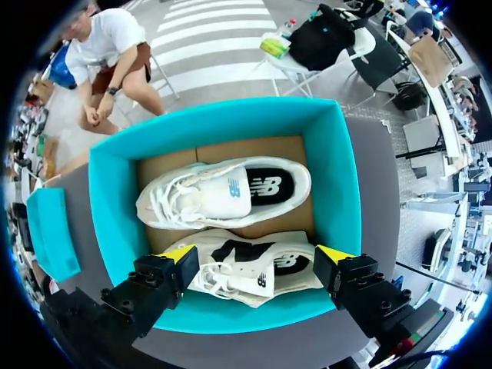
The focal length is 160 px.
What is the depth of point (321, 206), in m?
0.269
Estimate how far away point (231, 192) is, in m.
0.197
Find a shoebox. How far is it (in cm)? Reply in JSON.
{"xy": [304, 131], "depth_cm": 28.0}
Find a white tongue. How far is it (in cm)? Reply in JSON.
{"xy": [223, 197], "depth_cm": 19.7}
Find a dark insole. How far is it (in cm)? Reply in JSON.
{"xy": [270, 184], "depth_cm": 25.6}
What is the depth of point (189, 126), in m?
0.192
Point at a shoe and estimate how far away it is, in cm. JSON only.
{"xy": [240, 192], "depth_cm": 19.6}
